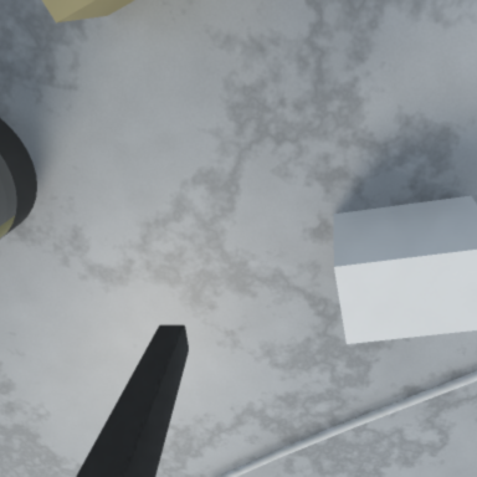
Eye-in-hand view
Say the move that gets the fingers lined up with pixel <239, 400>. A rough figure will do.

5 cm left; 11 cm down

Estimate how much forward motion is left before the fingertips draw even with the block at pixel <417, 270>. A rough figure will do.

3 cm

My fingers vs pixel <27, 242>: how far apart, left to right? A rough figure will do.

13 cm left

